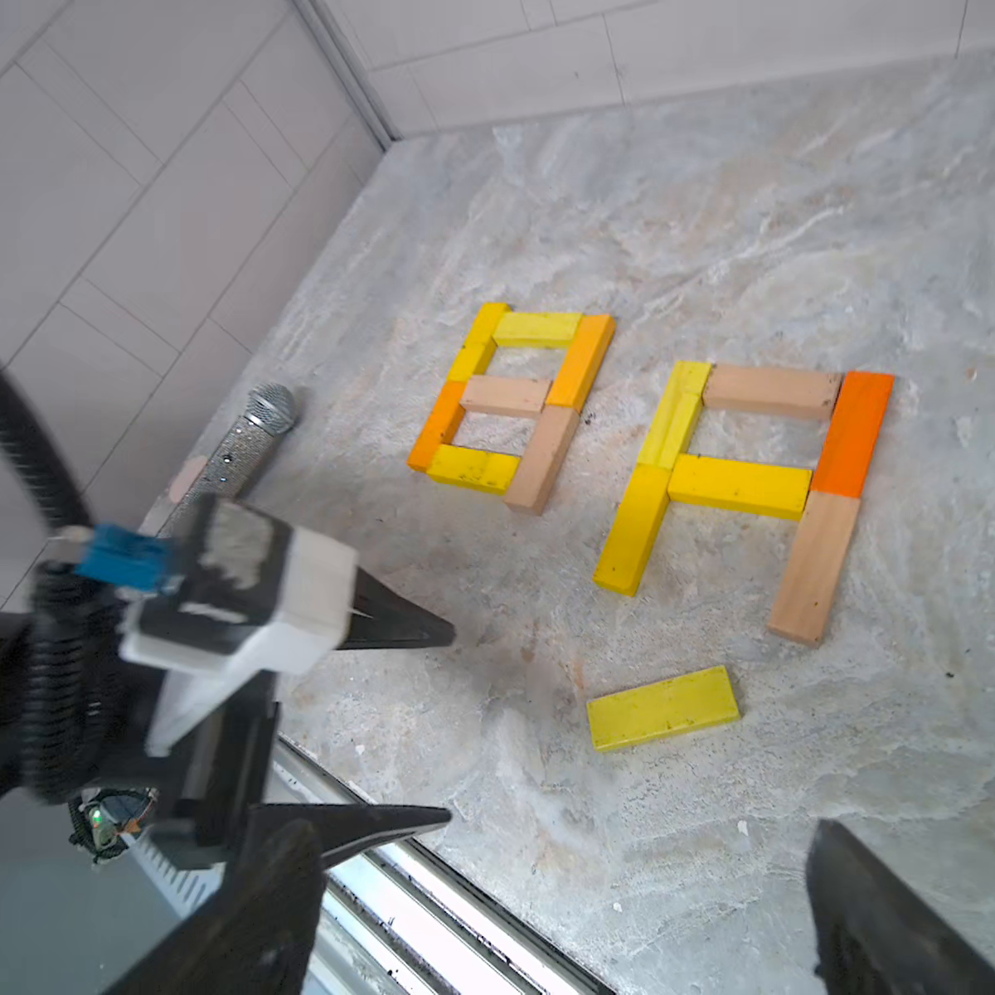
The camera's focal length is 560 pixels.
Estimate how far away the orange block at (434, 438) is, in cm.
51.0
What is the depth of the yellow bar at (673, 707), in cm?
34.1
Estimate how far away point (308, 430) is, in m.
0.609
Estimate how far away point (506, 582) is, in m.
0.430
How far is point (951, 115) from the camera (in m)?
0.447
